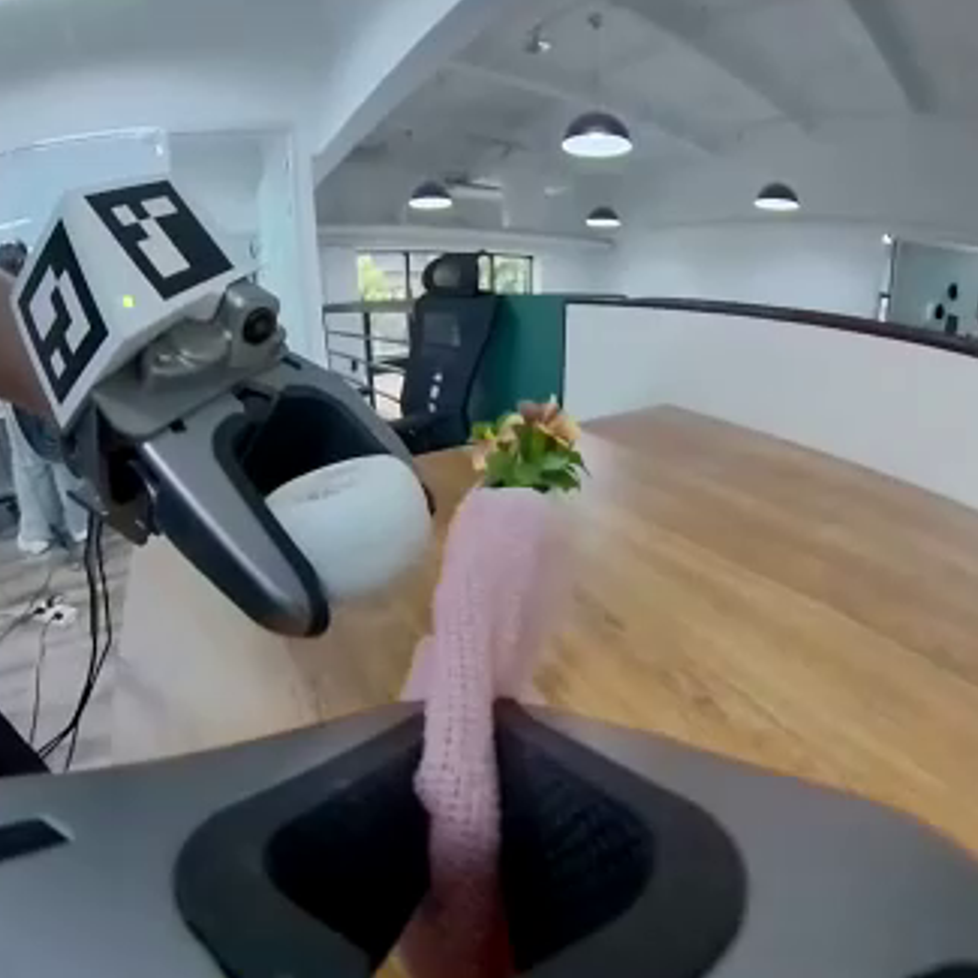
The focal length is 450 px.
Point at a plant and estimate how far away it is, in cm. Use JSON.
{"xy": [528, 446], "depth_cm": 38.5}
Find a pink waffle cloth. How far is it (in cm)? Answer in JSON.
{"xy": [455, 687], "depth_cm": 9.3}
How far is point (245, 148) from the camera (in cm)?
296.9
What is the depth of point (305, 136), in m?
2.836
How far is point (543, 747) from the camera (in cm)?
7.7
